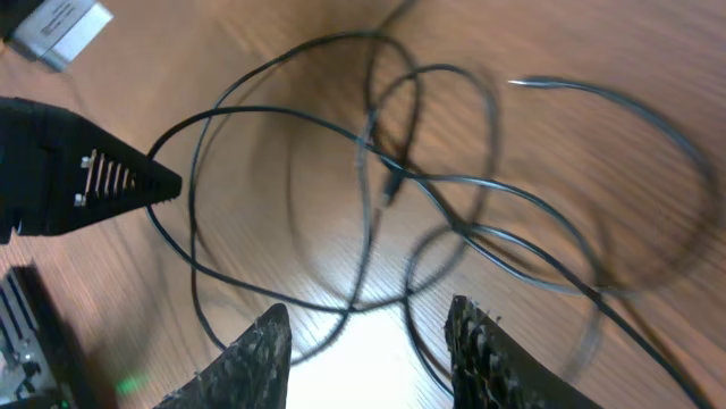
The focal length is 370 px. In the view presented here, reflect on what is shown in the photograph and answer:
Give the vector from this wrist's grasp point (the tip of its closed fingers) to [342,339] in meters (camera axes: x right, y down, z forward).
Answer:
(-0.014, 0.074, 0.200)

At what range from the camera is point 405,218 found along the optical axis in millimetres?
291

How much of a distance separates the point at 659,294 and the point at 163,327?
41.2 cm

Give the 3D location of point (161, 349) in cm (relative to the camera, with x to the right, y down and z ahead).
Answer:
(-19.7, 14.6, 36.3)

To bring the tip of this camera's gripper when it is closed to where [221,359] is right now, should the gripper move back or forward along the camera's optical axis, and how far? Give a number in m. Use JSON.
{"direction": "back", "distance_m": 0.025}

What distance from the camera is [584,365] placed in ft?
0.759

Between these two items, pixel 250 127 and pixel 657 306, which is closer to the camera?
pixel 657 306

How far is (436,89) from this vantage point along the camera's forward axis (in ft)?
0.982

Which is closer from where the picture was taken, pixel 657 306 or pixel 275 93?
pixel 657 306

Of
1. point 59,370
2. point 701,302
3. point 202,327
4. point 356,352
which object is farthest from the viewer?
point 59,370

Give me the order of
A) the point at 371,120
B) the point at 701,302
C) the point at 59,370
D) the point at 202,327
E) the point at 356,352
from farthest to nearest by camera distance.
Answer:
the point at 59,370 → the point at 202,327 → the point at 371,120 → the point at 356,352 → the point at 701,302

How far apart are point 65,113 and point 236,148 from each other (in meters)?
0.192

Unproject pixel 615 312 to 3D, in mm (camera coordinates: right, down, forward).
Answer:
(161, 69, 229)

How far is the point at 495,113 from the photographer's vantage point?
27.8 centimetres

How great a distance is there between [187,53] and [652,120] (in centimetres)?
44.5

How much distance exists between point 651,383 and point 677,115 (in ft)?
0.550

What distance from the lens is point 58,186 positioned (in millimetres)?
185

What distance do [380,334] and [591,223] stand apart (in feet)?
0.553

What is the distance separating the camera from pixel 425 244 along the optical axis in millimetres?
282

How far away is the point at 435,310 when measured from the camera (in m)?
0.271

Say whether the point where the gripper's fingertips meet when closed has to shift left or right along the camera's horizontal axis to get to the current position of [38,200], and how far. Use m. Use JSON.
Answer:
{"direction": "left", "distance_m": 0.158}

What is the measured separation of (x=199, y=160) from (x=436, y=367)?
30.2cm

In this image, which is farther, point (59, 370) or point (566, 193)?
point (59, 370)

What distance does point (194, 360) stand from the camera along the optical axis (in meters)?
0.346

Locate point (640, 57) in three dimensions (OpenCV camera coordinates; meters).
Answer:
(0.191, -0.099, 0.248)

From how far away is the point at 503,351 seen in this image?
6.5cm

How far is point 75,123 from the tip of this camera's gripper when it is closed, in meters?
0.184
